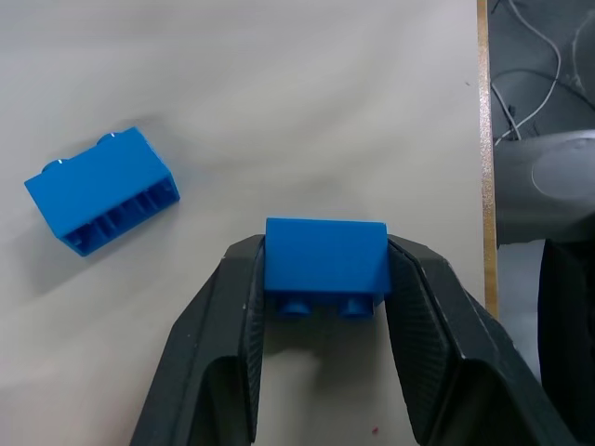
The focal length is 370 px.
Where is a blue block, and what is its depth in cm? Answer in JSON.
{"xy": [91, 195], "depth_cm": 10.0}
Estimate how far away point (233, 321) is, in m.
0.066
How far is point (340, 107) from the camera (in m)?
0.135
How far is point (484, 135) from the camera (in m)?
0.132
